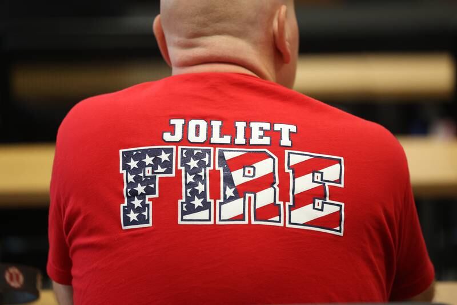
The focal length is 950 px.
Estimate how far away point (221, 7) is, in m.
1.37
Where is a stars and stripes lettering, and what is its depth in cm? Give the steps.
Location: (234, 186)
Edge pixels: (124, 179), (342, 186)
Apparent span = √((342 - 124)² + (186 - 179)²) = 218 px
Real span ≈ 28.0 cm
Depth = focal length · real span / apparent span = 950 · 28.0 / 218 = 122.0 cm
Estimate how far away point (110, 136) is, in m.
1.26
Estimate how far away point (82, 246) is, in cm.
126.4
